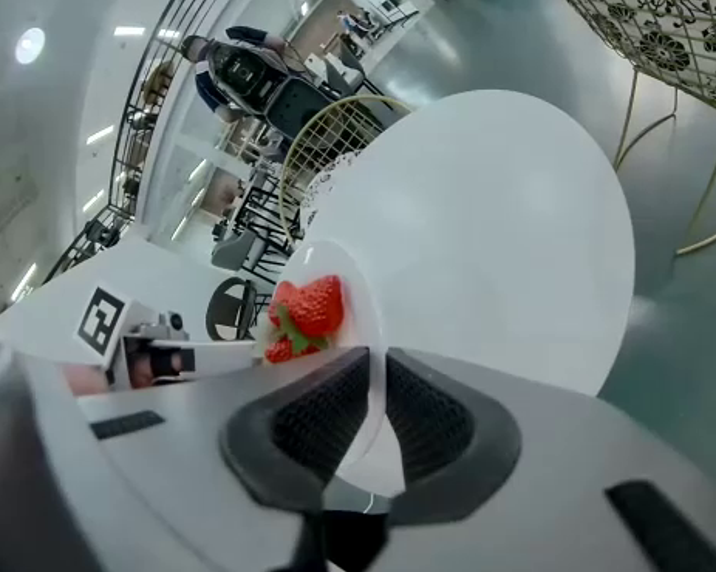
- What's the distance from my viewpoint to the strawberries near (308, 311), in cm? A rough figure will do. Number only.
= 15
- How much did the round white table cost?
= The photo doesn't show its price, so I can't tell.
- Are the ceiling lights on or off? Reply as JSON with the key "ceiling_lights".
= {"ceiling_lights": "on"}
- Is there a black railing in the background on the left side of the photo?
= Yes, there is.
